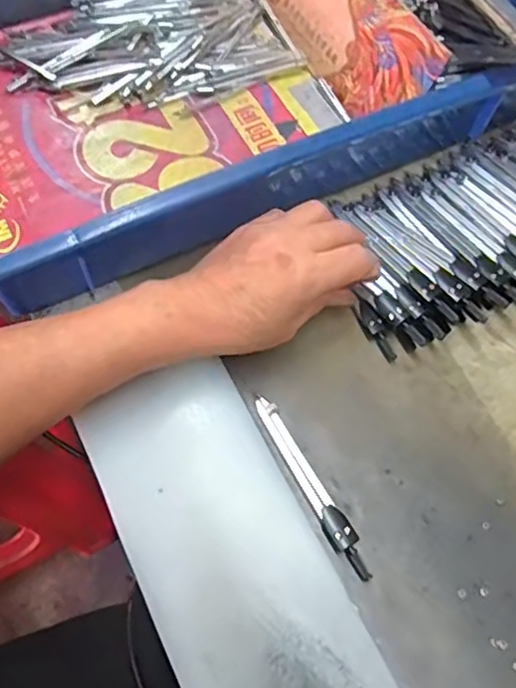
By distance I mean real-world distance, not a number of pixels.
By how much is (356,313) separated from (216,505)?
14.6 cm

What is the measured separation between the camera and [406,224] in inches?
15.95

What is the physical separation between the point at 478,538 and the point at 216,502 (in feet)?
0.476

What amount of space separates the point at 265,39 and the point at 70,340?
0.318 m

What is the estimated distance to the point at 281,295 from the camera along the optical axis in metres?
0.321

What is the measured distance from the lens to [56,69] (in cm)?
44.8

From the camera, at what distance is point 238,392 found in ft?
1.189

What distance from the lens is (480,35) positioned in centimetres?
41.4

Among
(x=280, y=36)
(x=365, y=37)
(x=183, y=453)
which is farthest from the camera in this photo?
(x=280, y=36)

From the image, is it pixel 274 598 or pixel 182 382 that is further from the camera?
pixel 182 382

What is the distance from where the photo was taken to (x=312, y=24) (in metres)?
0.457

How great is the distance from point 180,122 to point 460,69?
0.200 m

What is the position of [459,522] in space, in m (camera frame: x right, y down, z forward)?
(0.111, 0.099, 0.346)

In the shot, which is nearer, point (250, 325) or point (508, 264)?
point (250, 325)

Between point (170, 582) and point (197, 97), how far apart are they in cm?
33.9

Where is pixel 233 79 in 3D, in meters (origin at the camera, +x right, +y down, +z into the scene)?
(-0.019, -0.204, 0.461)

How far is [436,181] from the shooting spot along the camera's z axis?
0.423 meters

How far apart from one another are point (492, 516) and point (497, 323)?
123mm

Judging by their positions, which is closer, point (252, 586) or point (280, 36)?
point (252, 586)

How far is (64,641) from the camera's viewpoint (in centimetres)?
41.7

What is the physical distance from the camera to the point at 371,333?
0.385 metres

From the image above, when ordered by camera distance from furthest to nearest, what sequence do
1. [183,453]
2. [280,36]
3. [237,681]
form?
[280,36]
[183,453]
[237,681]

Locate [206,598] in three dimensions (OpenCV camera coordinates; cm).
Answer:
(-2.6, 12.9, 31.5)
